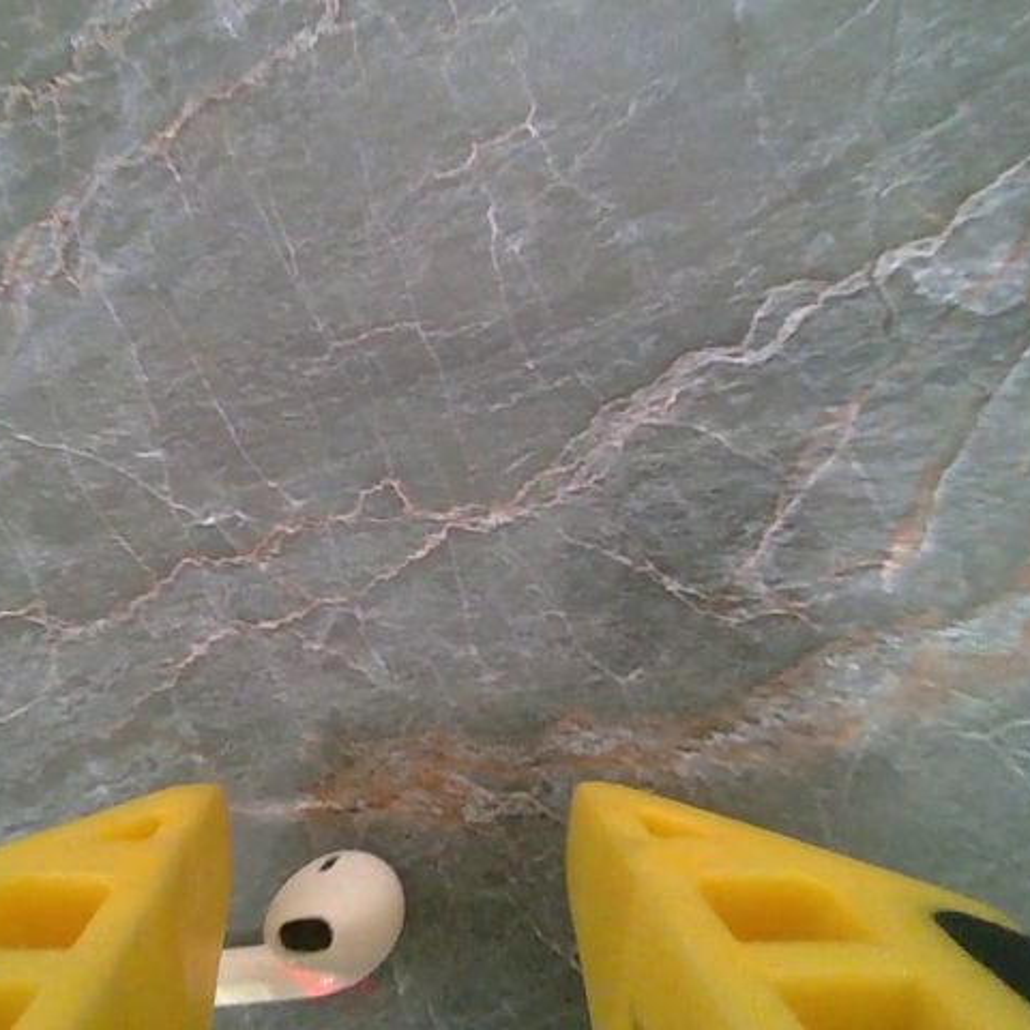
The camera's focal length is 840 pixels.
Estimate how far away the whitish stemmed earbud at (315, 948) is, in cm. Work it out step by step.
Actual size: about 1.3 cm
Edges: (271, 904), (353, 986)
Size in pixels = sqrt((353 - 271)^2 + (986 - 904)^2) = 116 px
Depth = focal length * actual size / size in pixels = 840 * 1.3 / 116 = 9.4 cm
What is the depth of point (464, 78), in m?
0.104
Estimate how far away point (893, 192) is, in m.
0.089
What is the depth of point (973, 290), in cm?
8.6
